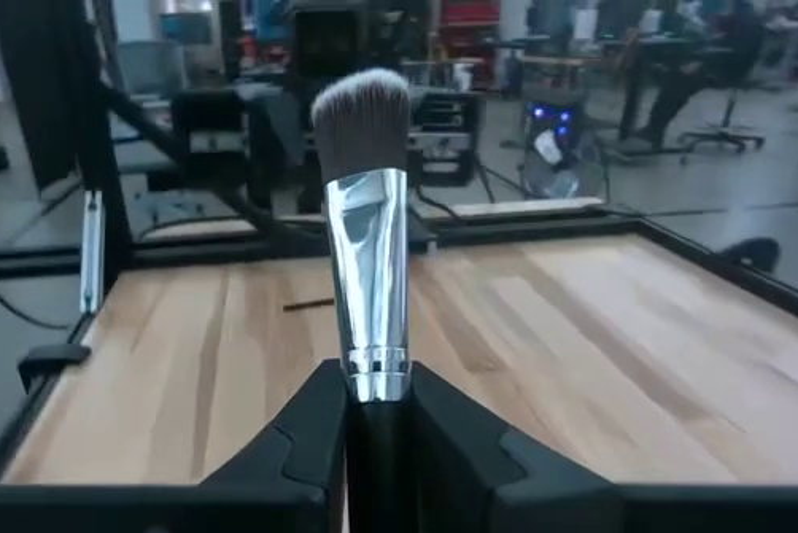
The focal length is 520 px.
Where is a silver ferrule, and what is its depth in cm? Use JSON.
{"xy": [364, 198], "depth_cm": 9.7}
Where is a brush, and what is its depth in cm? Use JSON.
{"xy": [361, 105], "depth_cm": 9.8}
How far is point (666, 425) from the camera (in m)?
0.39
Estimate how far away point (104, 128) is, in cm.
60.6
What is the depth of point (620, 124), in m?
4.34
